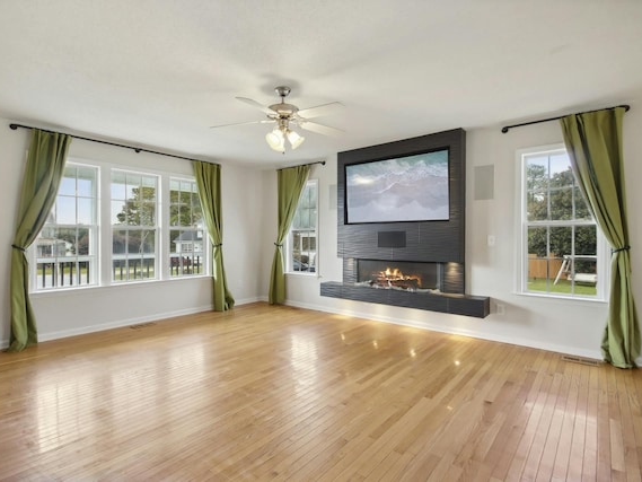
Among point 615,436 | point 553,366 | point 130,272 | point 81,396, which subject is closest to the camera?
point 615,436

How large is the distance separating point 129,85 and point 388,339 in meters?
4.02

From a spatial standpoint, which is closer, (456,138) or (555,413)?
(555,413)

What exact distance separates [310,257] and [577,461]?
492 centimetres

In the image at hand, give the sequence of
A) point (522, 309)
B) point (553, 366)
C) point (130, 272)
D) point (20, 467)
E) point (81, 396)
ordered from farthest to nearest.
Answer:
1. point (130, 272)
2. point (522, 309)
3. point (553, 366)
4. point (81, 396)
5. point (20, 467)

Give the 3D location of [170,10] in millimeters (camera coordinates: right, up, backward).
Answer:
(-925, 1417, -2180)

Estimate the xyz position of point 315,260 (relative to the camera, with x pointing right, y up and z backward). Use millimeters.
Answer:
(-111, -348, -6543)

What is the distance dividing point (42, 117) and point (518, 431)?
218 inches

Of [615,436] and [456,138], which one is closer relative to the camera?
[615,436]

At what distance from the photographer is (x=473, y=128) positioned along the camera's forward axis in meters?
4.70

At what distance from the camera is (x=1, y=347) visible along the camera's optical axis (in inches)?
161

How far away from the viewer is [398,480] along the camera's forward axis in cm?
197

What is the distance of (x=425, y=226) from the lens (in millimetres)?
5041

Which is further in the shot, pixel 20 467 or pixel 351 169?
pixel 351 169

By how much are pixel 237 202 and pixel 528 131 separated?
483cm

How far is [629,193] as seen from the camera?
12.7ft

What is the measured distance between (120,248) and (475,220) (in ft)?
16.7

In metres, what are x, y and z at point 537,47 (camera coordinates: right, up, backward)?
(1.59, 1.42, -2.70)

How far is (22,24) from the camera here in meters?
2.29

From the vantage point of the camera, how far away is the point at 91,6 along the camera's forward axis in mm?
2124

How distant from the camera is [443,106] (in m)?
3.89

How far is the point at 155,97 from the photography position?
3495 millimetres

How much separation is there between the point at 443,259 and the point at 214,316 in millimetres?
3682
